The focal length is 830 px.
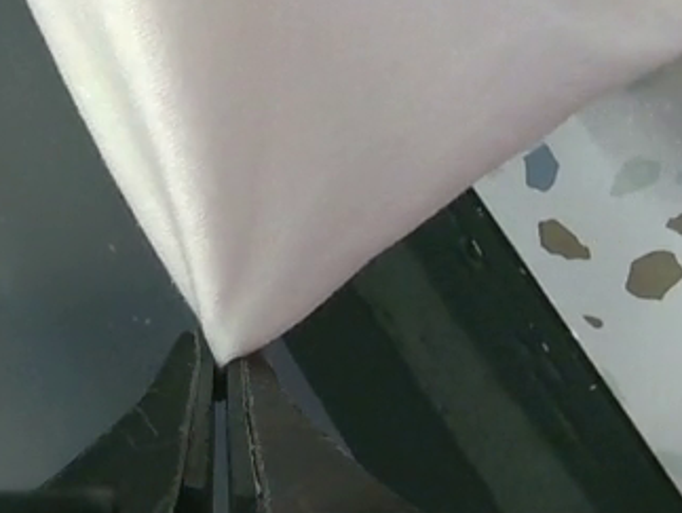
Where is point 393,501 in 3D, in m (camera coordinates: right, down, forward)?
(0.002, 0.010, 0.034)

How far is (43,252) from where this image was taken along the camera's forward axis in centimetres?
45.7

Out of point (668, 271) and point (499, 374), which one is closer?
point (668, 271)

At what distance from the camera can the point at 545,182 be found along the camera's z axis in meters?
0.29

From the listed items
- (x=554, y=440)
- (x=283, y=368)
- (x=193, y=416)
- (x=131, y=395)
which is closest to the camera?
(x=193, y=416)

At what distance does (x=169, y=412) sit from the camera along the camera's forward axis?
97mm

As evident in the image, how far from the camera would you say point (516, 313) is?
12.20 inches

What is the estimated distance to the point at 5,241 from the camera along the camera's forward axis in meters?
0.48

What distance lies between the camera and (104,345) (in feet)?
1.47

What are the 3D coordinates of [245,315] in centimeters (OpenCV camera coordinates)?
(-1.4, 0.9, 12.2)

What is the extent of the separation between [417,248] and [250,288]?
20.7cm

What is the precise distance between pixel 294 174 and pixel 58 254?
359mm

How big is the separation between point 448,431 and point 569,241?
0.09 m

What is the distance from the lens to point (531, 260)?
304mm

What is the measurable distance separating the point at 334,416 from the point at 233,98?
264 millimetres

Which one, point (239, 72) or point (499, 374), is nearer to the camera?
point (239, 72)

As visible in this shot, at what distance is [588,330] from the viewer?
0.30 m

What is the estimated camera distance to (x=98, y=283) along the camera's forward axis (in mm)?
436

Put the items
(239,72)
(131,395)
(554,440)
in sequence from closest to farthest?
(239,72)
(554,440)
(131,395)

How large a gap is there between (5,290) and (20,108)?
120mm

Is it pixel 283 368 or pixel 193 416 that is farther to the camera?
pixel 283 368

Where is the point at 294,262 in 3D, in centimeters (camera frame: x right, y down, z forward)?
(-0.7, 0.1, 12.5)

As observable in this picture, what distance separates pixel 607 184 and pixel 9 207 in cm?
33.3
